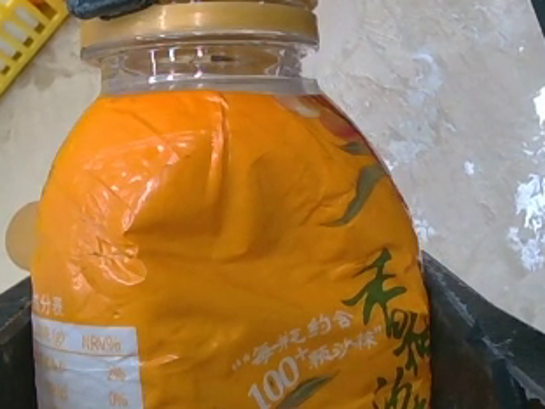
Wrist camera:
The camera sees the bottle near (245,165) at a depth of 9.4cm.
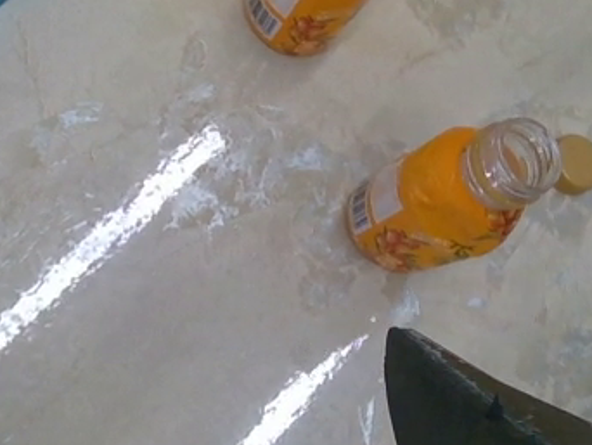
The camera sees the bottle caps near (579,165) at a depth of 46.2cm.
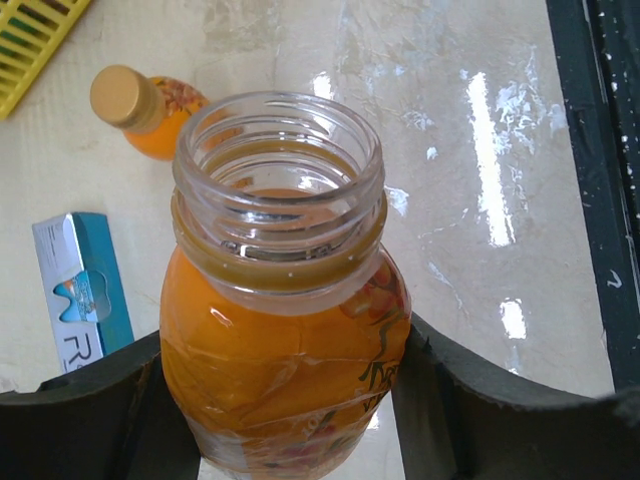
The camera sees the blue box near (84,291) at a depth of 35.3cm.
